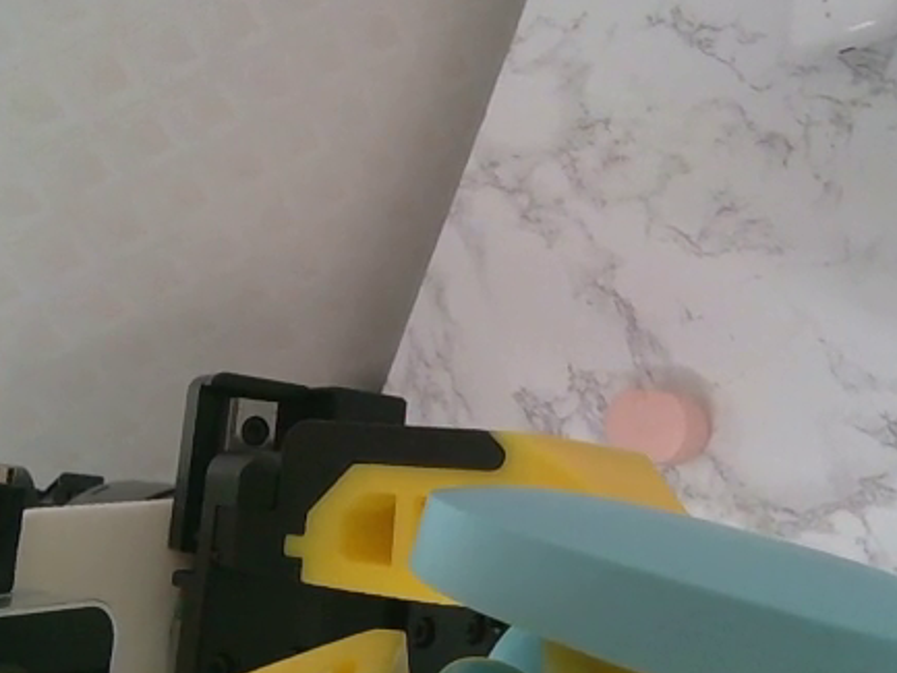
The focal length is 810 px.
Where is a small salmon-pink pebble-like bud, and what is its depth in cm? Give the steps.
Position in the image: (657, 423)
Opposite edges: (605, 427), (709, 427)
Apparent span = 709 - 605 = 104 px
True span ≈ 5.8 cm
Distance from the camera = focal length × true span / apparent span = 810 × 5.8 / 104 = 45.2 cm
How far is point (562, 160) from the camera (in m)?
0.568
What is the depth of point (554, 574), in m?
0.064
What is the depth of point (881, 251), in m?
0.377
